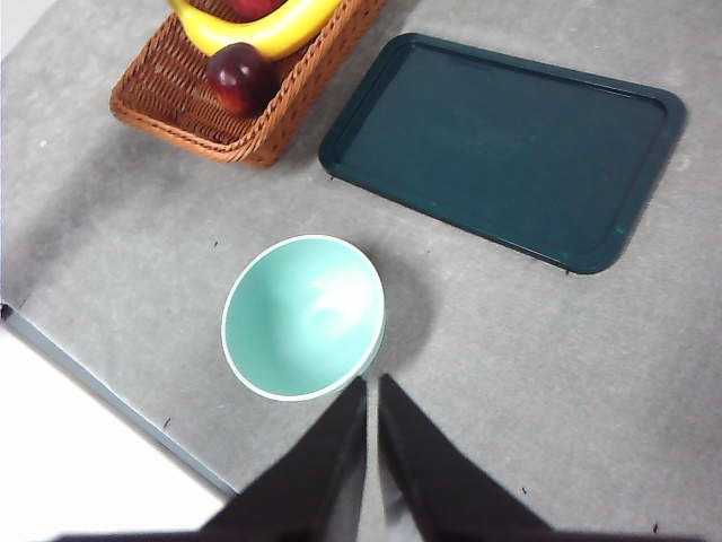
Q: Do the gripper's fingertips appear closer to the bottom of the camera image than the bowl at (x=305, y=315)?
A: Yes.
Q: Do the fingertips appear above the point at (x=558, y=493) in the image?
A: Yes.
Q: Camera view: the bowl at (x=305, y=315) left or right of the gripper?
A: It's left for the bowl at (x=305, y=315).
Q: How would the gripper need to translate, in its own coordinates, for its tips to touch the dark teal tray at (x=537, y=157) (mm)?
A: I'd say 132 mm to the right, 9 mm up and 304 mm forward.
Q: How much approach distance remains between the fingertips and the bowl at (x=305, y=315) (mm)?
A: About 259 mm along the axis.
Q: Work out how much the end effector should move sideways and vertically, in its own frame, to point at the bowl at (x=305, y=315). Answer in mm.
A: To line the gripper up with the bowl at (x=305, y=315) in its own frame, it should move 52 mm to the left and 108 mm down.
